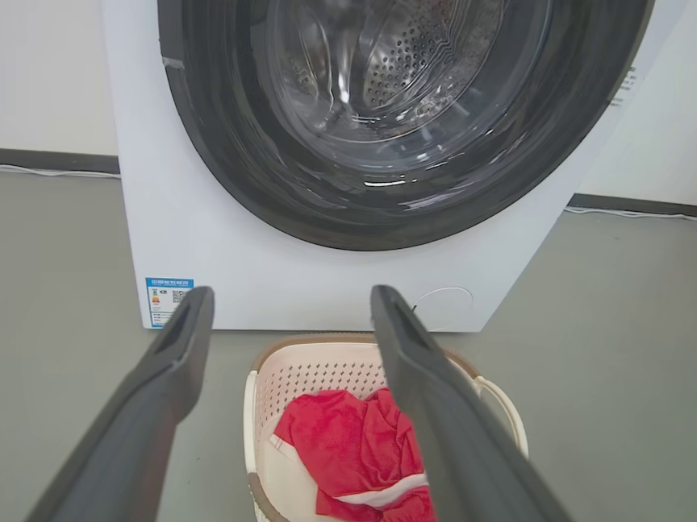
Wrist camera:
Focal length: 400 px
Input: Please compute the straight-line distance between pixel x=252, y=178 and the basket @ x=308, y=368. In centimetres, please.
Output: 27.0 cm
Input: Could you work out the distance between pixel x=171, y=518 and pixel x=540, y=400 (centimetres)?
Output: Roughly 58.4 cm in a straight line.
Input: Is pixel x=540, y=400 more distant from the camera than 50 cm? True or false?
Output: True
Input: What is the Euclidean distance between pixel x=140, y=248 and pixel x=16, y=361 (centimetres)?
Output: Around 29.0 cm, point to point.
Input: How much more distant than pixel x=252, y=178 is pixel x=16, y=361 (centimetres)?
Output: 10.1 cm more distance.
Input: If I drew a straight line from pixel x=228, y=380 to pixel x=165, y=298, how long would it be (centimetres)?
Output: Looks like 16.1 cm.
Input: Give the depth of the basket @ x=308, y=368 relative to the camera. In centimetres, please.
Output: The camera is 55.2 cm from the basket @ x=308, y=368.
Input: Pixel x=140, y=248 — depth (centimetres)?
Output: About 51.4 cm from the camera.
